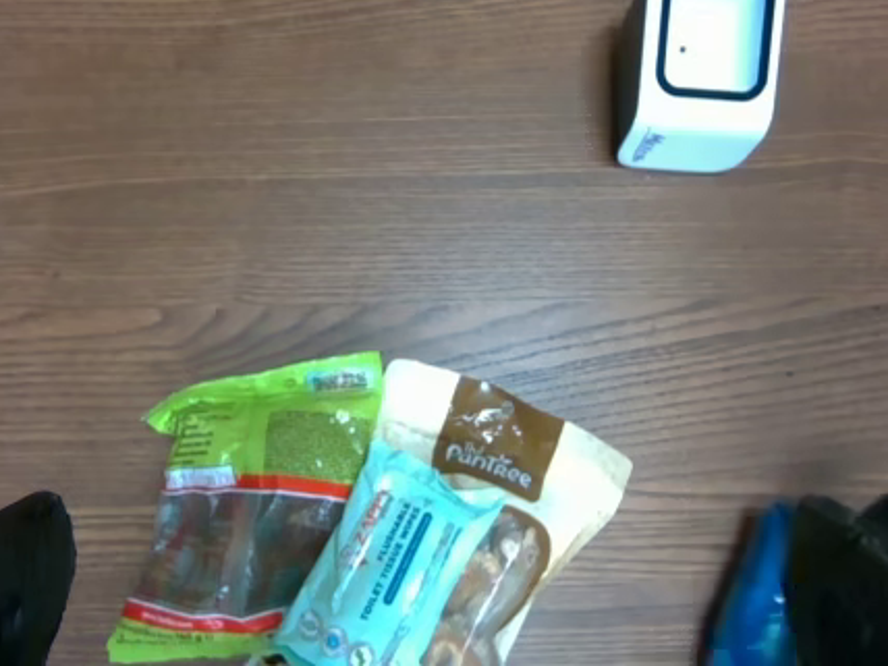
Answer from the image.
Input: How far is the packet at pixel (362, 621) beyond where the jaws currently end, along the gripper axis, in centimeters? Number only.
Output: 15.9
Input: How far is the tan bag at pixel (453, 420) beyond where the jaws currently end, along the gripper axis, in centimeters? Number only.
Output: 26.7
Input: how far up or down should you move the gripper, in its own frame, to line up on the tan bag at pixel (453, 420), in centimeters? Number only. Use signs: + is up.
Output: -17.8
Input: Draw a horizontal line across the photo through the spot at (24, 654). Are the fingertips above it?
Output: yes
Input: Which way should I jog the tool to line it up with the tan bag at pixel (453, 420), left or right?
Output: right
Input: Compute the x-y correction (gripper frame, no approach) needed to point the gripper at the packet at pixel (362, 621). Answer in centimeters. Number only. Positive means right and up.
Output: (-2.8, -22.3)
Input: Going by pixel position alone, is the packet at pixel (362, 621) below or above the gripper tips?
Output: below
